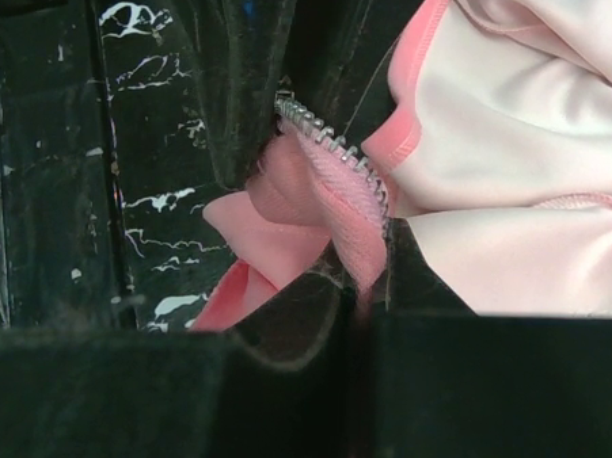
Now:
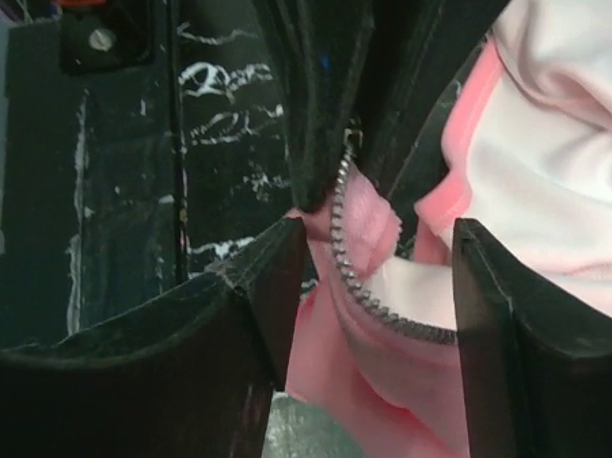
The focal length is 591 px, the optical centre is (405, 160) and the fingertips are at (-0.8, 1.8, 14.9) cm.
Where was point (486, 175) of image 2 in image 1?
[436, 110]
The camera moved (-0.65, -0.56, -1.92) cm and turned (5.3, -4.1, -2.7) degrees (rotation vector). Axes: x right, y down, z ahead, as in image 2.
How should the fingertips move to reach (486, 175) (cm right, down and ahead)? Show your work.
In image 1: (436, 110)
Lens distortion: small
Corrected for the turn = (436, 110) rotated by (-5.3, 4.1, 2.7) degrees = (480, 167)
Disparity in y = 167 − 175 = -8 px, too small to triangulate
Depth by eye ≈ 38.4 cm
Right of the camera = (x − centre x) × depth / focal length = (486 − 405) × 38.4 / 591 = 5.3 cm
Down from the camera = (y − centre y) × depth / focal length = (175 − 160) × 38.4 / 591 = 1.0 cm
From the fingertips = (right, down, depth) − fingertips = (5.3, 1.0, 38.4) − (-0.8, 1.8, 14.9) = (6.1, -0.8, 23.5) cm
Between the fingers? no
